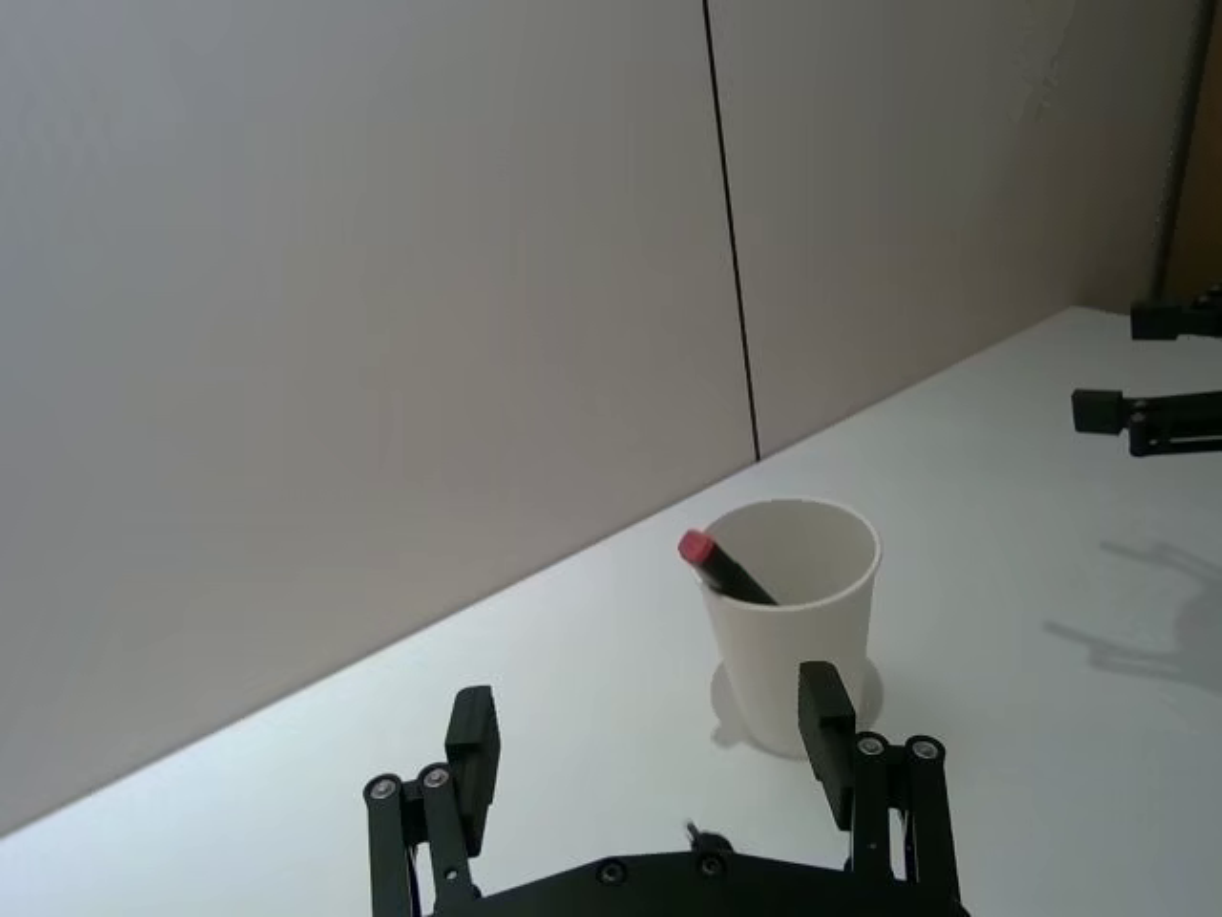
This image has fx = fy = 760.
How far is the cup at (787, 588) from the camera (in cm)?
40.1
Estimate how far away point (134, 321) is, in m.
0.39
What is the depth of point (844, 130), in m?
0.58
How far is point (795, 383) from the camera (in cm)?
63.7
